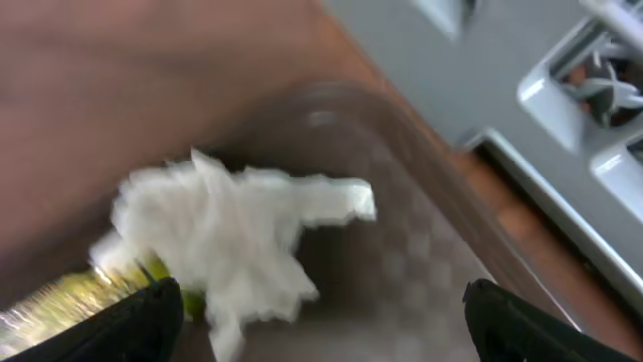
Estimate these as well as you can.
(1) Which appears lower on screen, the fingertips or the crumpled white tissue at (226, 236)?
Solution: The fingertips
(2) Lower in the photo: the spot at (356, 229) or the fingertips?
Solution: The fingertips
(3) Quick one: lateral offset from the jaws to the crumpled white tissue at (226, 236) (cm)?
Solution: Left by 4.1 cm
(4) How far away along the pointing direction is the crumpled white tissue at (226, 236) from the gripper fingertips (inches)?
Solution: About 1.7 in
